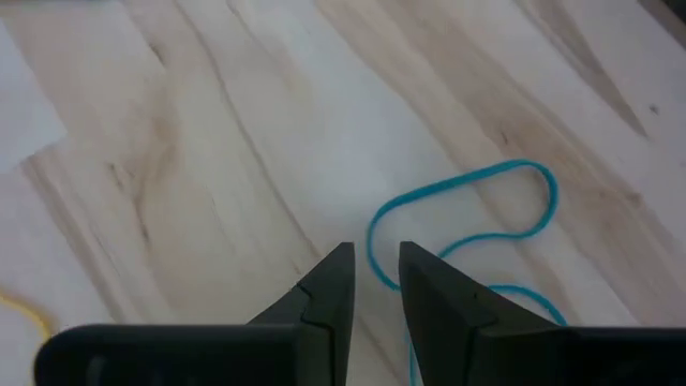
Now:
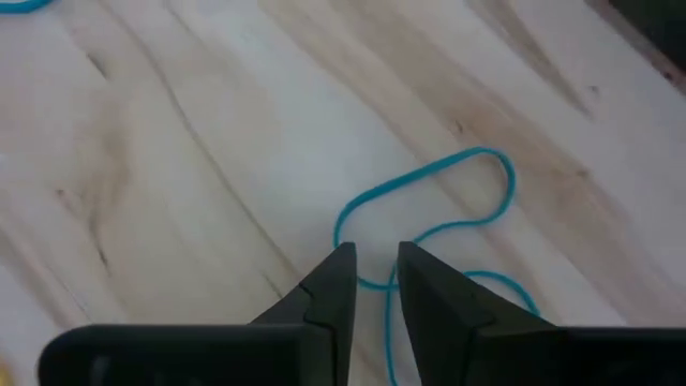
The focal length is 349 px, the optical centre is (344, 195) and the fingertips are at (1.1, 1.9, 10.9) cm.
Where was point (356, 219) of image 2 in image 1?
[391, 221]
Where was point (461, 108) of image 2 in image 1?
[508, 120]
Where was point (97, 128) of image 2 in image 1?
[149, 112]
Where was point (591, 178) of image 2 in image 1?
[642, 203]
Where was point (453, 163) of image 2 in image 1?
[495, 173]
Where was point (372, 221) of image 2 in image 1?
[406, 224]
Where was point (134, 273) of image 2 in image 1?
[171, 251]
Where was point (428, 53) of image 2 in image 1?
[479, 61]
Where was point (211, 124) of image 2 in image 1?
[258, 118]
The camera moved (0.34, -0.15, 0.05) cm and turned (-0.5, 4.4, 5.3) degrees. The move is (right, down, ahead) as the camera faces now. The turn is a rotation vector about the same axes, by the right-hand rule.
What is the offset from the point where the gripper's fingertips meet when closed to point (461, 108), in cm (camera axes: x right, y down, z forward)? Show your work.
Match in image 1: (508, 120)
Lens distortion: small
Without the rotation = (508, 120) rotated by (0.5, -4.4, -5.3) degrees = (469, 106)
Shift in x = 469 - 461 = 8 px, too small to triangulate
Depth by eye: about 14.0 cm
Right of the camera = (x - centre x) * depth / focal length = (461 - 344) * 14.0 / 349 = 4.7 cm
Down from the camera = (y - centre y) * depth / focal length = (108 - 195) * 14.0 / 349 = -3.5 cm
Offset = (right, down, depth) - fingertips = (4.7, -3.5, 14.0) - (1.1, 1.9, 10.9) = (3.6, -5.4, 3.1) cm
Between the fingers? no
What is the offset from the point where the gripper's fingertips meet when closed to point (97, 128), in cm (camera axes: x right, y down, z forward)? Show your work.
Match in image 1: (149, 112)
Lens distortion: small
Without the rotation = (149, 112) rotated by (0.5, -4.4, -5.3) degrees = (104, 125)
Shift in x = 104 - 97 = 7 px, too small to triangulate
Depth by eye: about 13.1 cm
Right of the camera: about -9.4 cm
Down from the camera: about -2.6 cm
Offset = (right, down, depth) - fingertips = (-9.4, -2.6, 13.1) - (1.1, 1.9, 10.9) = (-10.5, -4.5, 2.2) cm
Between the fingers? no
